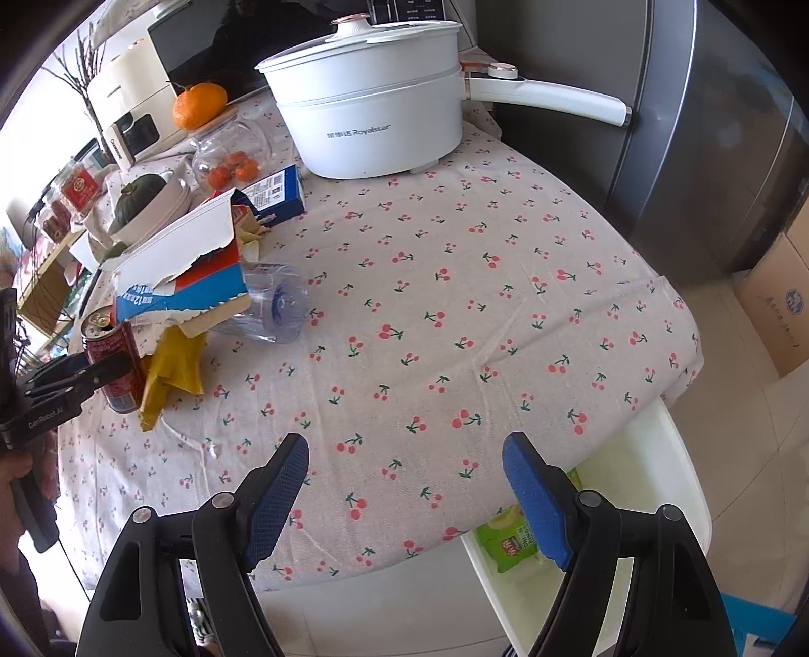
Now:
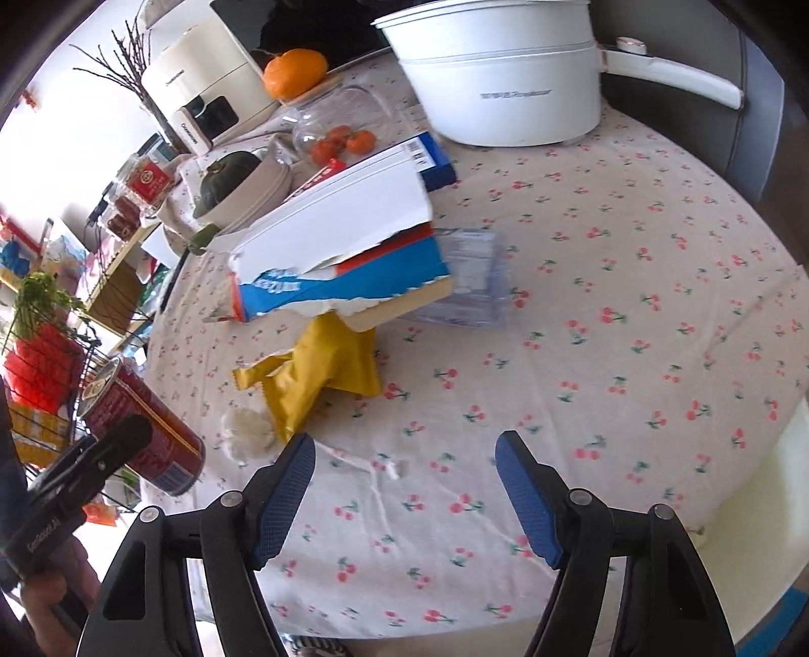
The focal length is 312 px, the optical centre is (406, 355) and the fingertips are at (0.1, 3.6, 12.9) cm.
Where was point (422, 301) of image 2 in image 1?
[228, 314]
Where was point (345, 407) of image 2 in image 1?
[189, 402]
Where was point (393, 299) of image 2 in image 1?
[209, 311]
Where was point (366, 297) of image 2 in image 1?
[192, 309]
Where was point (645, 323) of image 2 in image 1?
[422, 338]
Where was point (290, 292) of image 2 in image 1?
[146, 304]
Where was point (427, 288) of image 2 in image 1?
[231, 303]
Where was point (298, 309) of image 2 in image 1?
[150, 317]
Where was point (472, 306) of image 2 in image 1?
[267, 322]
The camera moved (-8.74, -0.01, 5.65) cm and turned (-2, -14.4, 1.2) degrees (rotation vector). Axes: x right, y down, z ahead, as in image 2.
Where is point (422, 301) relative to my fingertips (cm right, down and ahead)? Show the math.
In image 1: (228, 314)
Lens distortion: too large to triangulate
Depth ≈ 16.2 cm
Right of the camera = (x - centre x) * depth / focal length = (422 - 406) * 16.2 / 312 = 0.8 cm
Down from the camera = (y - centre y) * depth / focal length = (301 - 355) * 16.2 / 312 = -2.8 cm
Offset = (right, down, depth) - fingertips = (0.8, -2.8, 16.2) - (0.1, 3.6, 12.9) = (0.7, -6.4, 3.3) cm
Would closing now pinch that exact spot? no
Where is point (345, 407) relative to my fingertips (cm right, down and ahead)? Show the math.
In image 1: (189, 402)
Lens distortion: too large to triangulate
Depth ≈ 21.4 cm
Right of the camera = (x - centre x) * depth / focal length = (345 - 406) * 21.4 / 312 = -4.2 cm
Down from the camera = (y - centre y) * depth / focal length = (407 - 355) * 21.4 / 312 = 3.6 cm
Offset = (right, down, depth) - fingertips = (-4.2, 3.6, 21.4) - (0.1, 3.6, 12.9) = (-4.3, 0.0, 8.5) cm
Would closing now pinch that exact spot? no
